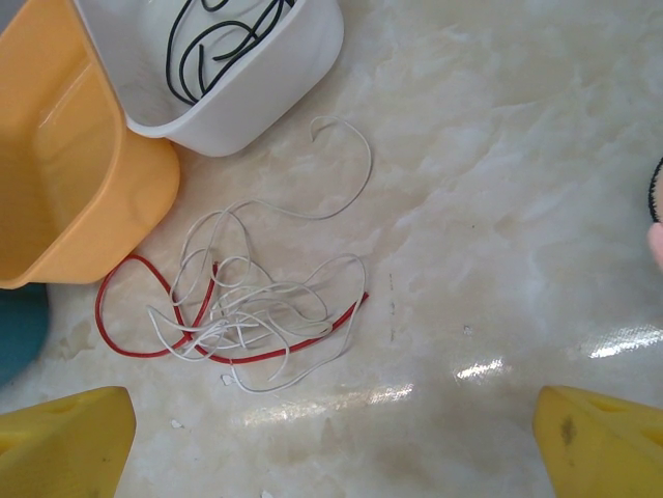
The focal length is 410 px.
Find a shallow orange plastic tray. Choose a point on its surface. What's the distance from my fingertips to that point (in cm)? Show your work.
Where the fingertips would meet: at (334, 407), depth ~ 9.3 cm
Shallow orange plastic tray: at (88, 186), depth ~ 36.3 cm
Ahead = object depth - fingertip depth = 36.3 - 9.3 = 27.0 cm
Right of the fingertips ~ -21.9 cm
Down from the fingertips ~ -9.5 cm
Distance = sqrt(ahead**2 + right**2 + down**2) = sqrt(27.0**2 + (-21.9)**2 + (-9.5)**2) = 36.0 cm
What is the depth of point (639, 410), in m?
0.08
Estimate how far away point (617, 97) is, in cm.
20.2
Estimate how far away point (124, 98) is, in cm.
27.1
